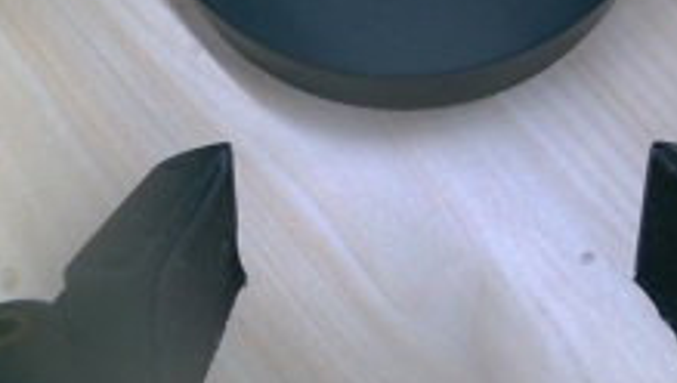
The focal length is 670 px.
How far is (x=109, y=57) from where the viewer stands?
0.206 meters

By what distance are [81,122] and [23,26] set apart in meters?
0.038

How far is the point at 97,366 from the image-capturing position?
0.071m

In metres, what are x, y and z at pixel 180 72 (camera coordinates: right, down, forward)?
(-0.047, -0.036, 0.203)

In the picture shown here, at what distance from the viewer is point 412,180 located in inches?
7.49

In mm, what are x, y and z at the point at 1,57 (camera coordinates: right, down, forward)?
(-103, -42, 210)

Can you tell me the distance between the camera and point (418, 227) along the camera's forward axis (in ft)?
0.617

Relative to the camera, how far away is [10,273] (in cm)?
19.8

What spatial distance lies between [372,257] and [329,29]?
69 mm

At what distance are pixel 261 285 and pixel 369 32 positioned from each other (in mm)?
80

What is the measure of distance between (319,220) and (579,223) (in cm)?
7.2

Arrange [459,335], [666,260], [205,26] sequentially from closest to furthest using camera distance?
[666,260] < [459,335] < [205,26]

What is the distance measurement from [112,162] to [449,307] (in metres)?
0.105

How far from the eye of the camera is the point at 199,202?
8.7 centimetres

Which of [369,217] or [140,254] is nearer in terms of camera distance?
[140,254]

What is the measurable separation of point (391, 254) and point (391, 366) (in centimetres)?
3.0

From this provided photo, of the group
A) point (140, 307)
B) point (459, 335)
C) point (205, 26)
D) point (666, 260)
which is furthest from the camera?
point (205, 26)

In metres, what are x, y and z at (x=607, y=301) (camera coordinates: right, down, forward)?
(0.073, 0.030, 0.180)

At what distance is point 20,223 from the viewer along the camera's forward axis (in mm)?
200

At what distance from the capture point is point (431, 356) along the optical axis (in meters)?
0.182

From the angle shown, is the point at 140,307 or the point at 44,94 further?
the point at 44,94

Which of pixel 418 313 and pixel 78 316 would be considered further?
pixel 418 313

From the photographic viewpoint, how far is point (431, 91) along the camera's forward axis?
0.585ft
